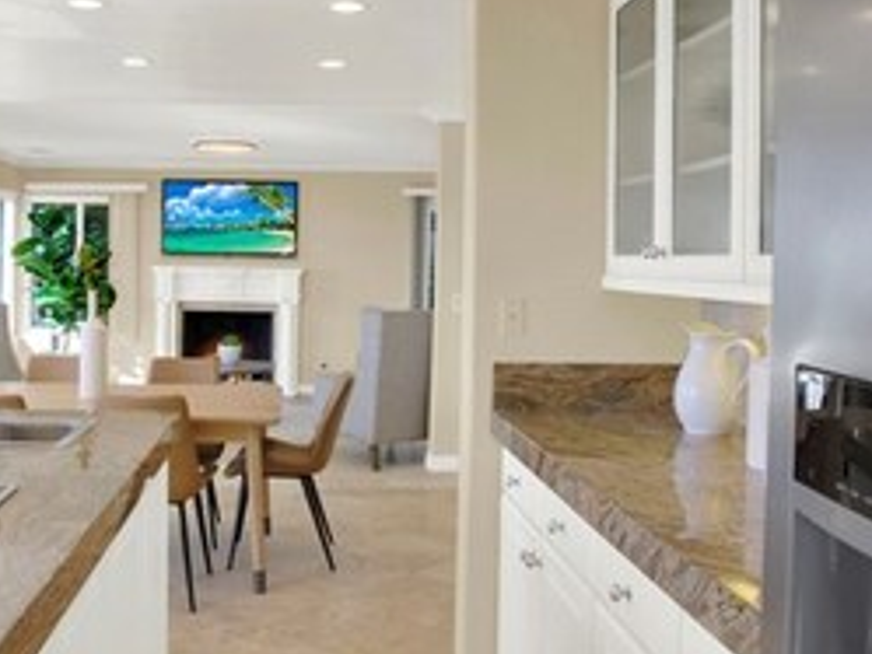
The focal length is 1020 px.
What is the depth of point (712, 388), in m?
2.516
